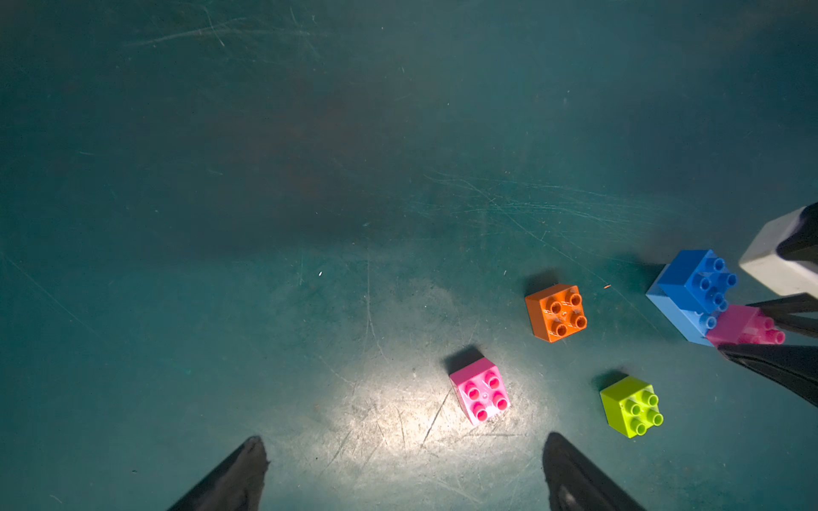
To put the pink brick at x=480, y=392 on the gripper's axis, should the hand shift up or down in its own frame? down
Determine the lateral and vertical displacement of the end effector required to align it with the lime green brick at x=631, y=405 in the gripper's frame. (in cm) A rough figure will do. 17 centimeters right, 10 centimeters down
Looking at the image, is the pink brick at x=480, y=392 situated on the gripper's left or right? right
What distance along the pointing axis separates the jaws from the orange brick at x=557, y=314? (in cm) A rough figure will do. 10 centimeters
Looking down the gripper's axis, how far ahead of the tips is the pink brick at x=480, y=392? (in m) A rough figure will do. 0.08 meters
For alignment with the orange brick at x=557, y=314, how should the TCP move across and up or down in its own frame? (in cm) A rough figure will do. 11 centimeters right, 3 centimeters down
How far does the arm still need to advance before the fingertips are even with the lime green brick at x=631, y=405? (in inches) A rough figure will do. 3 inches
